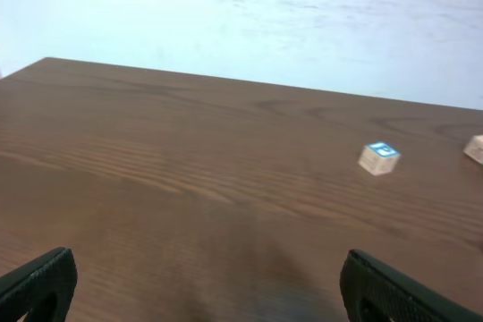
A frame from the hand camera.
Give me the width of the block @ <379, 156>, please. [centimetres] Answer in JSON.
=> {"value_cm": 4.1}
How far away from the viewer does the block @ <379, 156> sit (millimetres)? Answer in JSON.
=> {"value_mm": 360}
